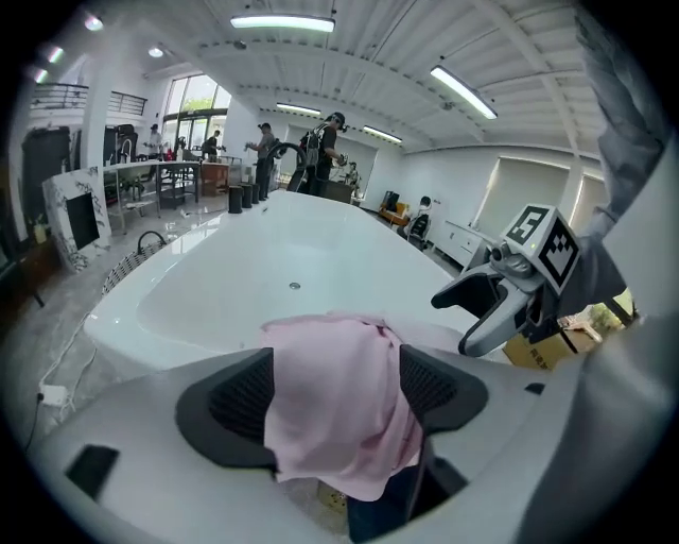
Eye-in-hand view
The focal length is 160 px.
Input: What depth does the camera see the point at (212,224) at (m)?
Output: 0.34 m
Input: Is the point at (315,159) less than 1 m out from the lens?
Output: nope
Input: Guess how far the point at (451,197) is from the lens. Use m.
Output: 3.25 m
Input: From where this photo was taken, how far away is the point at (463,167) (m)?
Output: 2.87 m
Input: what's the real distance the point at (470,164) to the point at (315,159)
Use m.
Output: 3.67 m
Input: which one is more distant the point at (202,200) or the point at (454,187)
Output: the point at (454,187)
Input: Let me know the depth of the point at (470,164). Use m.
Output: 2.67 m
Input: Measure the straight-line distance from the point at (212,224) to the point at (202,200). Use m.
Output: 3.58 m
